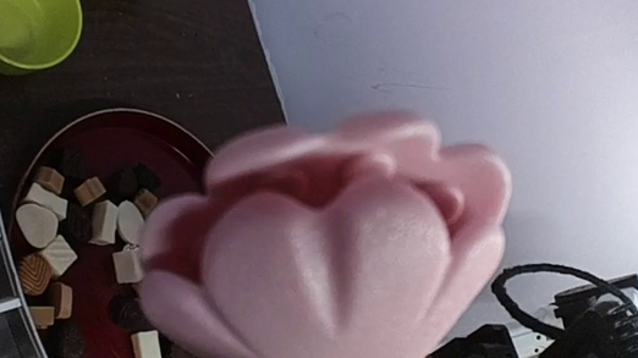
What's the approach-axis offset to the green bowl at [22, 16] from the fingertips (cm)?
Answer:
23.0 cm
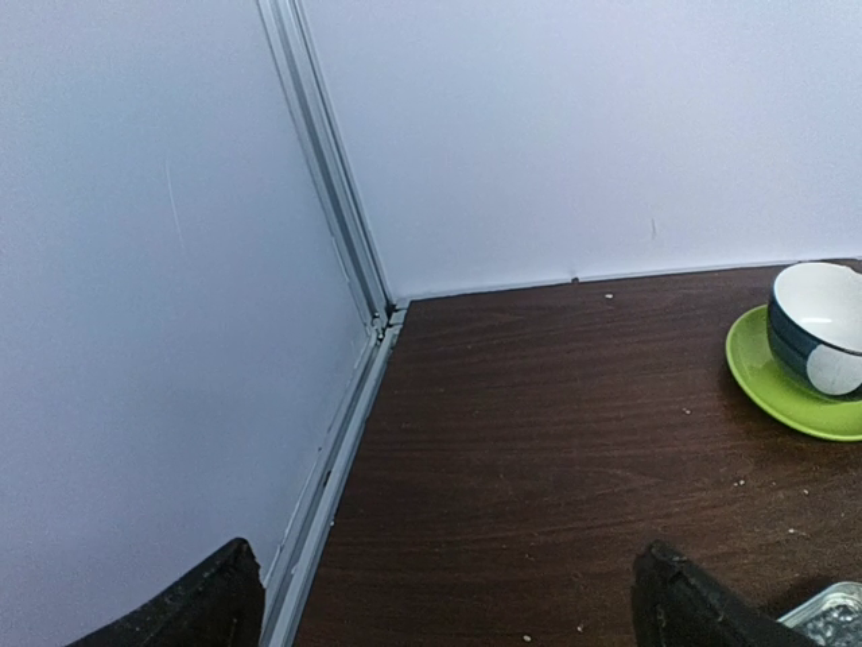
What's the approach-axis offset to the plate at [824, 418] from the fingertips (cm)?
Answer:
12.1 cm
